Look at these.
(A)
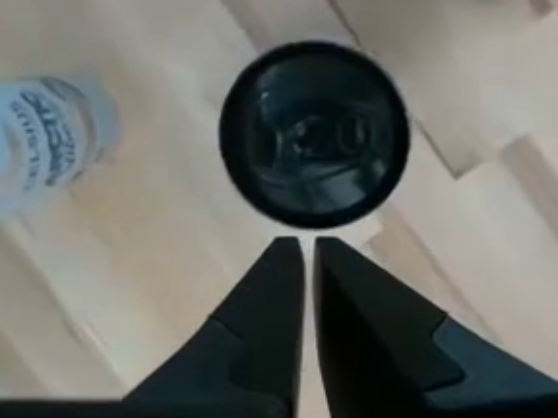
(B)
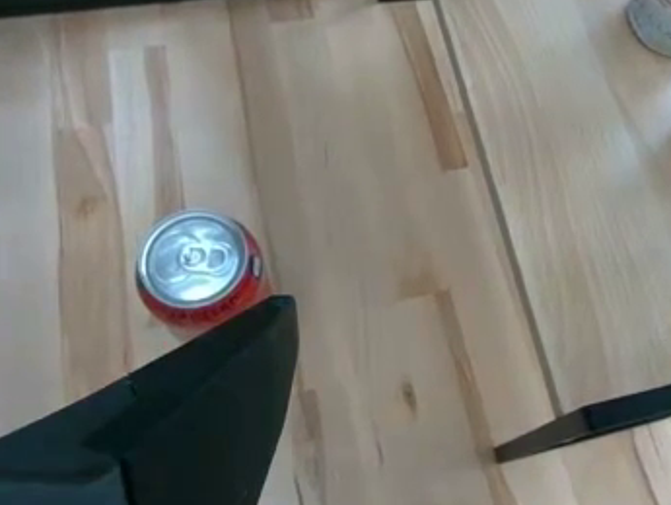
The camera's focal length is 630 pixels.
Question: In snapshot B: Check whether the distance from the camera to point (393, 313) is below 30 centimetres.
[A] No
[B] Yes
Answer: A

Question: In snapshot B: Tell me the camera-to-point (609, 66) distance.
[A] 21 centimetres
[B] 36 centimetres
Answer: B

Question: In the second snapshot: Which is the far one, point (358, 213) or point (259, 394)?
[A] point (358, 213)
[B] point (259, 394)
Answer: A

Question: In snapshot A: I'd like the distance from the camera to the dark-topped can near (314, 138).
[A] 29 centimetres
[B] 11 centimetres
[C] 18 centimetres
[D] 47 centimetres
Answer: C

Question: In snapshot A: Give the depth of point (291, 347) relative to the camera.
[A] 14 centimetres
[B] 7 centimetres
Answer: B

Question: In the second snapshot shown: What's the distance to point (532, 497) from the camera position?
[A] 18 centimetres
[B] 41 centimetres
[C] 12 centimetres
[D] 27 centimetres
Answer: B

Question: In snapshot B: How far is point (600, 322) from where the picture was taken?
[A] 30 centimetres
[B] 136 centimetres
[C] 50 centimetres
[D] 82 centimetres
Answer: A

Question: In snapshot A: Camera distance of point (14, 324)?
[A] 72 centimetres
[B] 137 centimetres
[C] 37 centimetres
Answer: C

